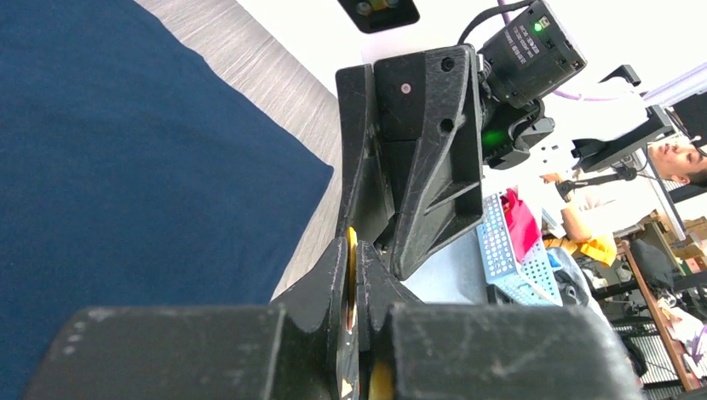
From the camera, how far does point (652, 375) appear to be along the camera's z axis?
3.171 metres

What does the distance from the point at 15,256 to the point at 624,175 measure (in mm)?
1186

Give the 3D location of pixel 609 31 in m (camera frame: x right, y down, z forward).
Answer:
(0.427, -0.281, 0.605)

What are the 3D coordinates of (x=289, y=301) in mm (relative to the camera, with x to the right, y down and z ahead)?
(-14, 23, 82)

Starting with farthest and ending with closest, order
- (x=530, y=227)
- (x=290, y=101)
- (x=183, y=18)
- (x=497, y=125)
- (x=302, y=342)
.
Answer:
(x=530, y=227)
(x=290, y=101)
(x=183, y=18)
(x=497, y=125)
(x=302, y=342)

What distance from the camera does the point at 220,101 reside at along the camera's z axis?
538mm

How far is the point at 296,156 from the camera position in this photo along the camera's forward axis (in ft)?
1.979

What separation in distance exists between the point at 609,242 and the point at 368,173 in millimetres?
1965

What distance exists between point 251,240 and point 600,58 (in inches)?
26.23

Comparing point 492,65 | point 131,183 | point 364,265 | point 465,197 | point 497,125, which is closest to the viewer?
point 364,265

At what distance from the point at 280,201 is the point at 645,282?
2966 millimetres

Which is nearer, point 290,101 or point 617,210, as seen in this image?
point 290,101

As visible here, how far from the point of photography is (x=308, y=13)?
69.9cm

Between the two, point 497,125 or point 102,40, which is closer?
point 497,125

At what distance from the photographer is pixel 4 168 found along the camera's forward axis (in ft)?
1.054

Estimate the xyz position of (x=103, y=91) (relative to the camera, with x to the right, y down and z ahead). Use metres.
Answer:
(-0.286, -0.124, 0.417)

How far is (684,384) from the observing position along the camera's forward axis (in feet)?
6.645

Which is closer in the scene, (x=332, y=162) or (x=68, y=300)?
(x=68, y=300)

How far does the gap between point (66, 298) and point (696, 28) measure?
36.58 inches

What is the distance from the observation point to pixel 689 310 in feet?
10.088

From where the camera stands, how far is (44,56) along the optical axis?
388mm

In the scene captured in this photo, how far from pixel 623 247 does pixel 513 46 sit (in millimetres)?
3149

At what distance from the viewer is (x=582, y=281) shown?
1354 millimetres
